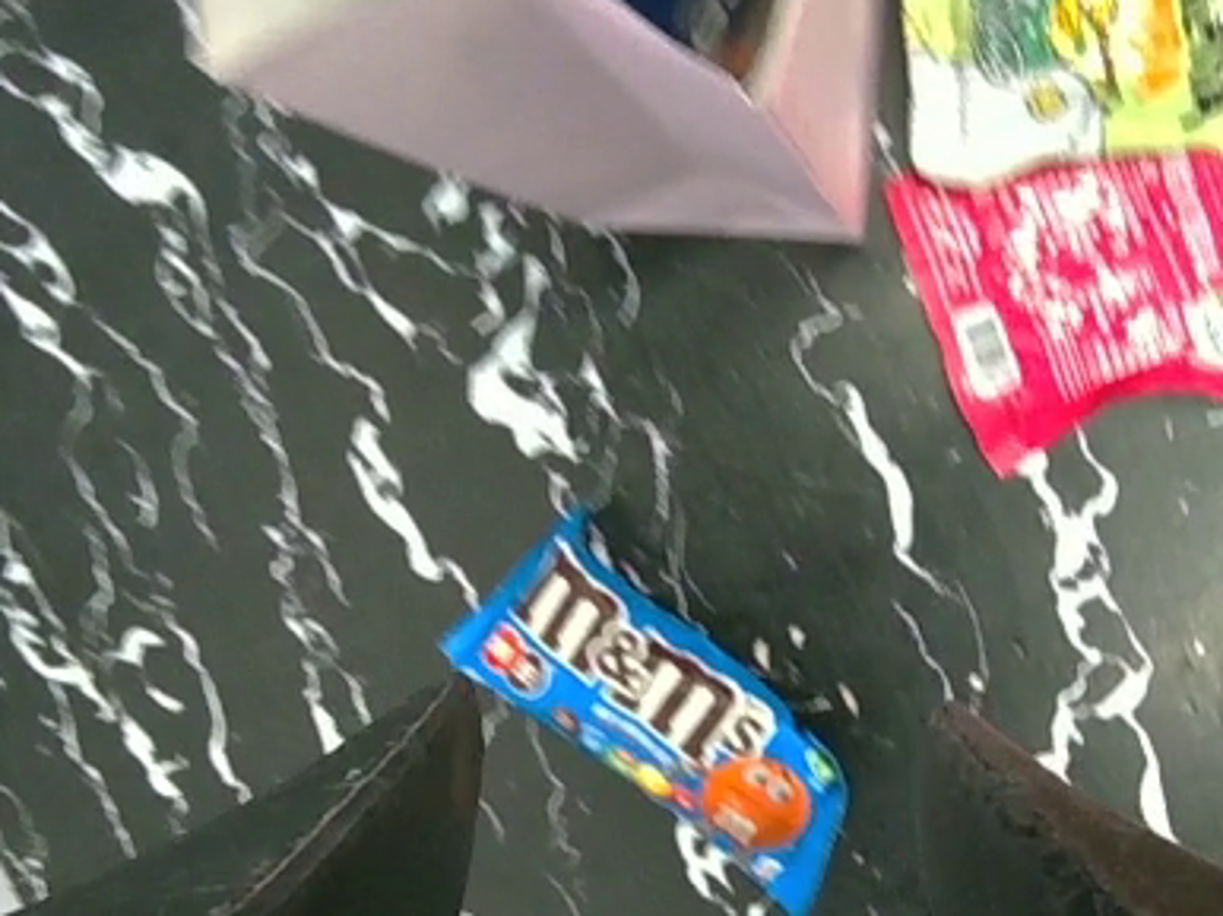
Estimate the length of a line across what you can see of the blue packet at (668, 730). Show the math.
True span ≈ 12.5 cm
Endpoints: (507, 577), (822, 876)
Span in the image = √((822 − 507)² + (876 − 577)²) = 434 px
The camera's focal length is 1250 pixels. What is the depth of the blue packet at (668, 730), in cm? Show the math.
Depth = focal length × true span ÷ span in the image = 1250 × 12.5 ÷ 434 = 36.0 cm
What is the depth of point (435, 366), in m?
0.377
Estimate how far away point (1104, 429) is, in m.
0.338
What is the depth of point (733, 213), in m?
0.326
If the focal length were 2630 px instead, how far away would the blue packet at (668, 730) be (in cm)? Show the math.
Depth = focal length × true span ÷ span in the image = 2630 × 12.5 ÷ 434 = 75.7 cm
